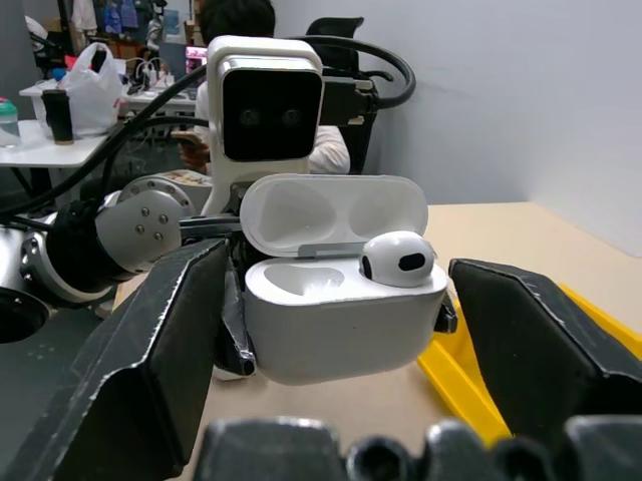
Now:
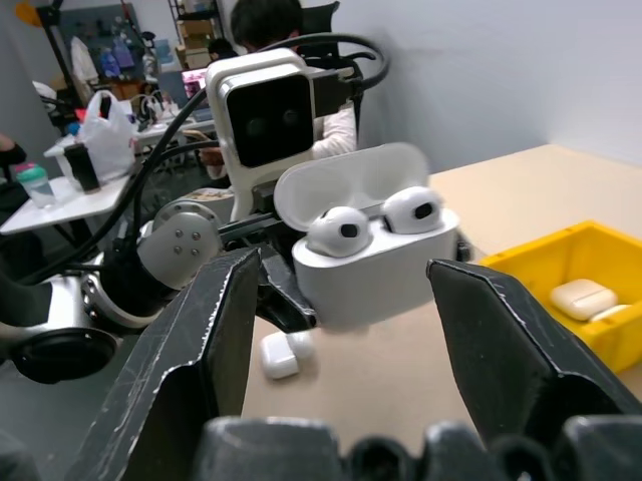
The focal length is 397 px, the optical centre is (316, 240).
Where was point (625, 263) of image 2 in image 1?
hidden
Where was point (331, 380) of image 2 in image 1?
[279, 393]
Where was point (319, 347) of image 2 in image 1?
hidden
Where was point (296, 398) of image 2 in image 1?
[238, 406]
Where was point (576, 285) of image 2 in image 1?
hidden
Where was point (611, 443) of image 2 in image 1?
on the gripper
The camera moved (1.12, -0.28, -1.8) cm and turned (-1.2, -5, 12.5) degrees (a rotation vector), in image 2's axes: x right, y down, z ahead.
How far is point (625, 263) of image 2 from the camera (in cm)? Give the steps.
Match in image 1: hidden, so can't triangulate
Depth by eye ≈ 38.0 cm
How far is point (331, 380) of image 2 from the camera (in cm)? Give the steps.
Match in image 1: (279, 393)
Lens distortion: small
With the camera's turn undone = (279, 393) rotated by (1.2, 5, -12.5) degrees = (346, 384)
Disparity in x = 346 - 331 = 15 px
Pixels from centre = 346 - 316 = 30 px
Depth = (focal length * move right - pixels from centre * move ahead) / disparity = (397 * 1.12 - 30 * (-1.8)) / 15 = (444.64 - (-54)) / 15 = 498.64 / 15 = 33.2 cm
